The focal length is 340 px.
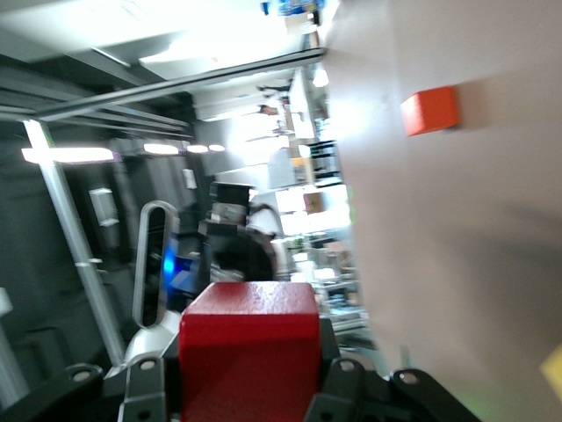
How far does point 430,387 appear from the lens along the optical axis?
0.337 feet

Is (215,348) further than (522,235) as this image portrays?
No

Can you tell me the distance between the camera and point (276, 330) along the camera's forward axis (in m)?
0.12

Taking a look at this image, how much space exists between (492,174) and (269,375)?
36.4 cm

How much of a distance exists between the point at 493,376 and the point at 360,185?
2.271ft

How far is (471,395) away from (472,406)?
0.02 meters

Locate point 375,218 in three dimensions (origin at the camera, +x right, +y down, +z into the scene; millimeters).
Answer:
(258, 17, 953)

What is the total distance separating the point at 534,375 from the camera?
1.207ft

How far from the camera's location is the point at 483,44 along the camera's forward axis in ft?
1.15

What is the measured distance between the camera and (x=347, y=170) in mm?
1247

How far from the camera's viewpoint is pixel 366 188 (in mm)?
997

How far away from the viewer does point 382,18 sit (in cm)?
61.6

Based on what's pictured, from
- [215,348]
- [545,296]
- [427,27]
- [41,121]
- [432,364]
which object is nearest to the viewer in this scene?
[215,348]

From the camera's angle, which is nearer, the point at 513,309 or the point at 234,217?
the point at 234,217

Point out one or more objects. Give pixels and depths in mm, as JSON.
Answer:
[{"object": "red block", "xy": [250, 352], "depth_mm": 117}]

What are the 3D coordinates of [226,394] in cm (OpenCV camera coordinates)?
(-2.0, 6.4, 11.8)

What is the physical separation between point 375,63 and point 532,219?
1.641 feet

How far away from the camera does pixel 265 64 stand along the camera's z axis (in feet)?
4.08
